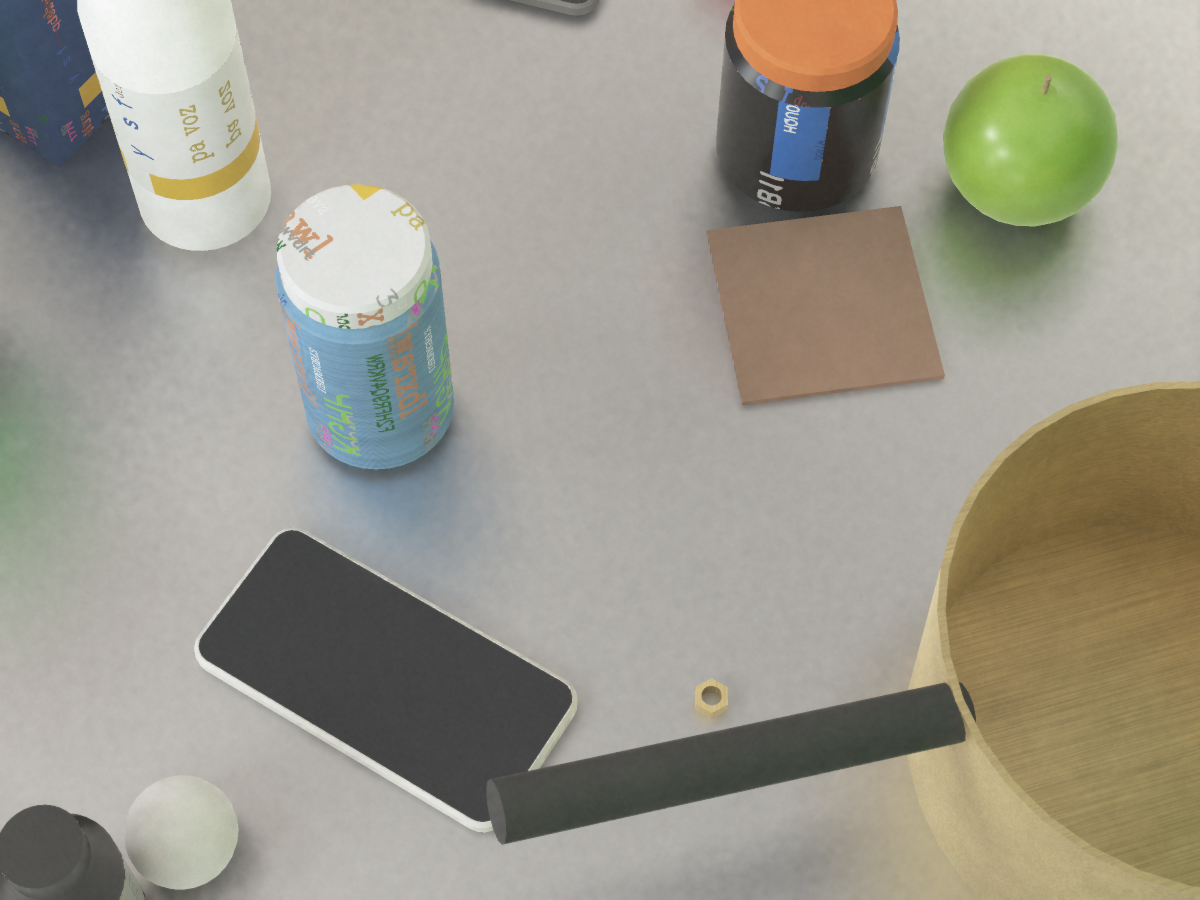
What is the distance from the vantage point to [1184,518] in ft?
3.040

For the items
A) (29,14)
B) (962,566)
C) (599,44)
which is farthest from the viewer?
(599,44)

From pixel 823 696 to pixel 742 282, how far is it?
0.197 metres

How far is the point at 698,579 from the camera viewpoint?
0.929 meters

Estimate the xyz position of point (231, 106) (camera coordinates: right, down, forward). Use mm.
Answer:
(-153, -143, 933)

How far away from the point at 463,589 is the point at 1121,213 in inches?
13.65

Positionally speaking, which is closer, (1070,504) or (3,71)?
(1070,504)

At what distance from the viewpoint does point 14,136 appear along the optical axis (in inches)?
40.47

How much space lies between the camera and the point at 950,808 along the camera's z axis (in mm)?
839

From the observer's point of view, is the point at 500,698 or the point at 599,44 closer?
the point at 500,698

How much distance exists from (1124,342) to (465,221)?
0.974ft

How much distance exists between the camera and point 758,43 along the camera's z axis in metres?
0.930

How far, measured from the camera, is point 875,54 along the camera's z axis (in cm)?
92.9

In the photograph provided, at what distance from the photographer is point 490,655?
0.904 metres

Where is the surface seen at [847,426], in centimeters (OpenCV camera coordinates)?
(10.6, -1.0, 96.3)

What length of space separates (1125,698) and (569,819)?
0.902ft

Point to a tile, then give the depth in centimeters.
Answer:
(823, 305), 98.8 centimeters

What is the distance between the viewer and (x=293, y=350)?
0.890 m
